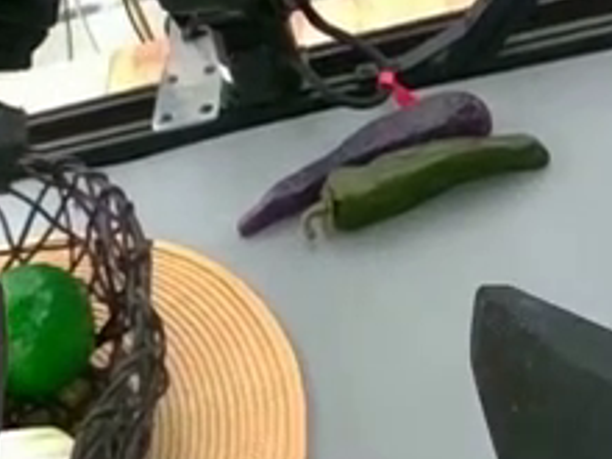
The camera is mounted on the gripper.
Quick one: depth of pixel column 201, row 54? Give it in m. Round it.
0.70

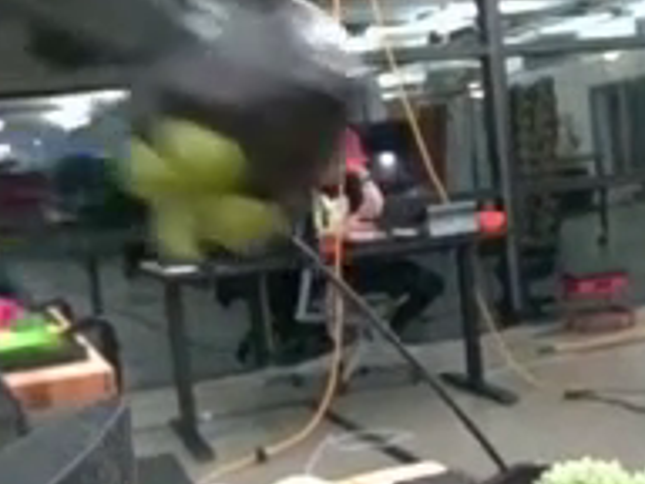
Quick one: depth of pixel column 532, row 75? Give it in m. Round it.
5.39

